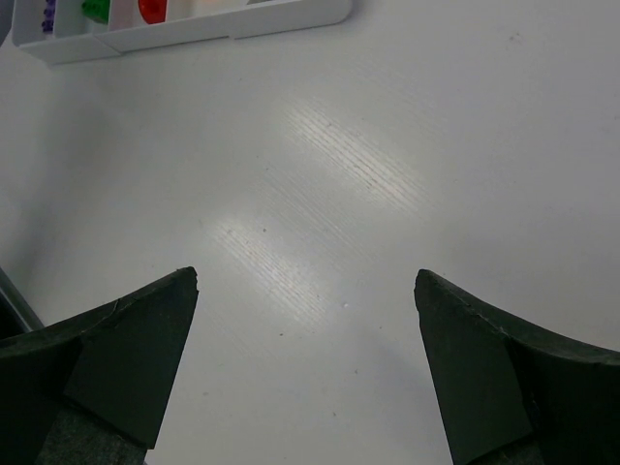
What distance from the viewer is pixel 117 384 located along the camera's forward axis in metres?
0.093

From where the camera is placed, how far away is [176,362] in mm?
131

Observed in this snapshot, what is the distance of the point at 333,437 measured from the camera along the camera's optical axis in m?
0.342

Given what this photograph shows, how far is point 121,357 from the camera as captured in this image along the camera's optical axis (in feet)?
0.310

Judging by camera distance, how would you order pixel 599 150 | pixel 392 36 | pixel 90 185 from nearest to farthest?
pixel 599 150 < pixel 392 36 < pixel 90 185

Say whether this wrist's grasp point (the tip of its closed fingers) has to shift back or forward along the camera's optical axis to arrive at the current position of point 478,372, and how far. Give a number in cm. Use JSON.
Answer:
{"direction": "back", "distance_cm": 5.9}

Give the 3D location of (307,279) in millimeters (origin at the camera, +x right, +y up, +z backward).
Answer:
(-9, -46, -361)

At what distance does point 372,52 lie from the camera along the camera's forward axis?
0.358 m

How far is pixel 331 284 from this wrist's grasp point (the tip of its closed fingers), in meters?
0.207

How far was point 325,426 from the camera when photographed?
345 millimetres

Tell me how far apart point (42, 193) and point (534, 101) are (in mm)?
564

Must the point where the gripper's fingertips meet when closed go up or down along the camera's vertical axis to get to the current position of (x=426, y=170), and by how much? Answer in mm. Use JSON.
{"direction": "up", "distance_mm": 72}

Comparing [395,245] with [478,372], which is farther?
[395,245]

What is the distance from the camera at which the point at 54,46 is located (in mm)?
447

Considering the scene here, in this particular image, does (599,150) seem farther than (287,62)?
No

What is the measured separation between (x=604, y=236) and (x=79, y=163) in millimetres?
552

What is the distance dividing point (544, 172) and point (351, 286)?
0.186 meters

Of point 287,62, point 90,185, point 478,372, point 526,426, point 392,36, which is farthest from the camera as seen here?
point 90,185

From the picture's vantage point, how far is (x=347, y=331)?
34.6 centimetres

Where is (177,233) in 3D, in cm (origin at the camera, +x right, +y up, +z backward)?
(-15.2, -0.4, -41.3)

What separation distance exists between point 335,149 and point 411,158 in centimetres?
7.1

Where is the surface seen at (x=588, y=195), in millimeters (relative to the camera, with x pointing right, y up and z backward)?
(211, 28, -293)

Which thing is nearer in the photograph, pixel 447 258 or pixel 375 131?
pixel 447 258

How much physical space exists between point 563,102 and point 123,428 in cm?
35.8

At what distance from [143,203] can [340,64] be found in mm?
263

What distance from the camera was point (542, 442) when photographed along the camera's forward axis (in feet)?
0.221

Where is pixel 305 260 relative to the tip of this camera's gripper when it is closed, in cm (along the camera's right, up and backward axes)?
(-0.6, -1.0, -21.4)
